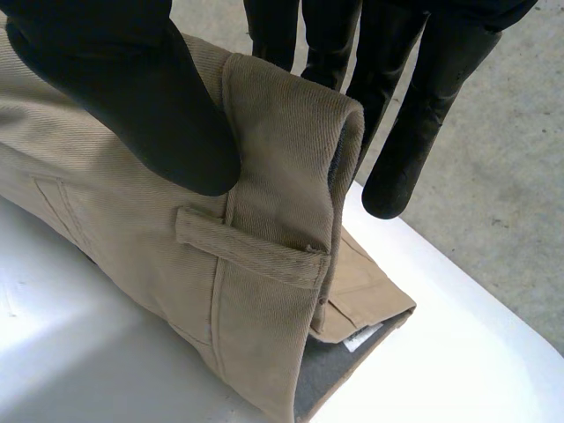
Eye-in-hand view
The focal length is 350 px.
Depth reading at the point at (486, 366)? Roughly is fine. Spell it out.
Sixteen inches.
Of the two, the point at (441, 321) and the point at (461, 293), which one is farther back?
The point at (461, 293).
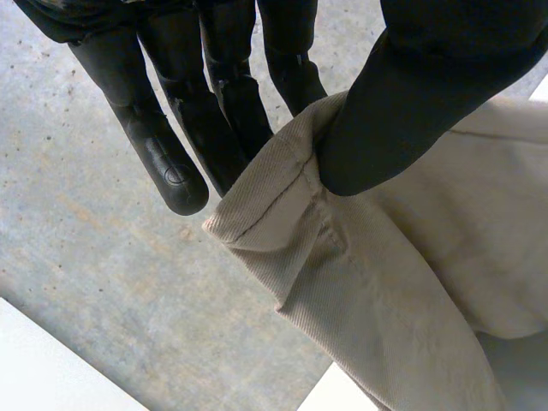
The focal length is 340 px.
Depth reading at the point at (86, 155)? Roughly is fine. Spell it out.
Twenty-seven inches.
